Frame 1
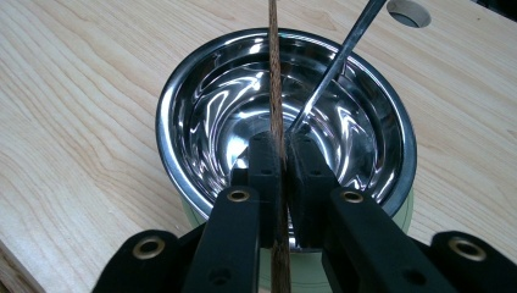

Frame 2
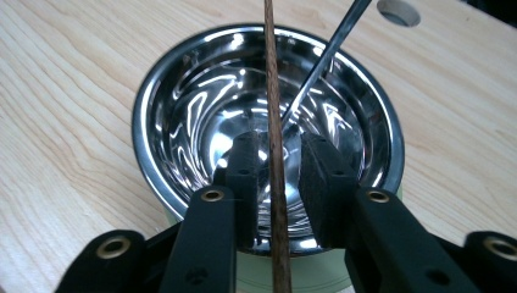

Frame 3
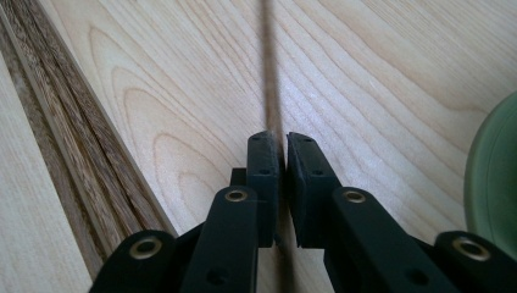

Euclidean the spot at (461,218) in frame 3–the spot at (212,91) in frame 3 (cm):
12.0
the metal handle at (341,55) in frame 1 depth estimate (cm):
16.7
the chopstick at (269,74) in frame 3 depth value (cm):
13.0
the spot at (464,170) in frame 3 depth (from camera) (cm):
11.3
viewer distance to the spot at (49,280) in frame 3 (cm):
9.9
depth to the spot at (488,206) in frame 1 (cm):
18.7
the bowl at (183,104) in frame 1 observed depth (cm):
14.4
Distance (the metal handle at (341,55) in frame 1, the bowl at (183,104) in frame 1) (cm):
10.2
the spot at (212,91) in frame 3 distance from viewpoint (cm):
12.7
